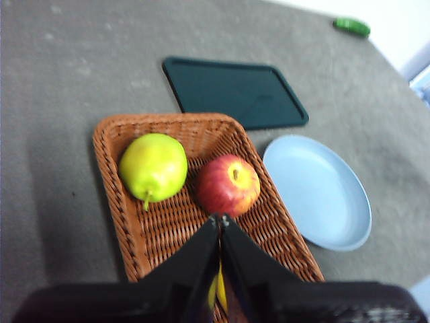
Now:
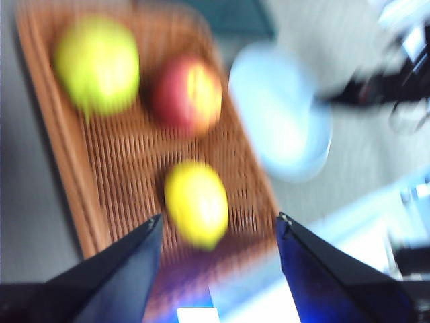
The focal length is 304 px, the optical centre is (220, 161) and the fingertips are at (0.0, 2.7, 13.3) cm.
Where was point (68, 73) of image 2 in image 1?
[131, 172]
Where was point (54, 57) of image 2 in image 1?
[120, 163]
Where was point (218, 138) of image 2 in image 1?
[259, 216]
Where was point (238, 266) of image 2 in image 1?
out of view
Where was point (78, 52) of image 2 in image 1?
[139, 157]
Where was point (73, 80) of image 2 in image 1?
[134, 179]
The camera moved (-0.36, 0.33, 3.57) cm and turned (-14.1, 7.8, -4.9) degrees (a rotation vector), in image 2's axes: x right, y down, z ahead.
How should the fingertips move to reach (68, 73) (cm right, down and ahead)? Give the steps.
Same point in image 1: (131, 172)
Lens distortion: small, but the point shifts too little to triangulate reliably
Estimated depth ≈ 24.7 cm
Right of the camera ≈ -12.2 cm
Down from the camera ≈ -7.2 cm
From the fingertips = (right, down, depth) - fingertips = (-12.2, -7.2, 24.7) - (0.0, 2.7, 13.3) = (-12.2, -9.9, 11.4) cm
Between the fingers? no
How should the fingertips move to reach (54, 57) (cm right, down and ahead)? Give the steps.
Same point in image 1: (120, 163)
Lens distortion: small, but the point shifts too little to triangulate reliably
Estimated depth ≈ 25.5 cm
Right of the camera ≈ -13.7 cm
Down from the camera ≈ -8.7 cm
From the fingertips = (right, down, depth) - fingertips = (-13.7, -8.7, 25.5) - (0.0, 2.7, 13.3) = (-13.7, -11.4, 12.2) cm
Between the fingers? no
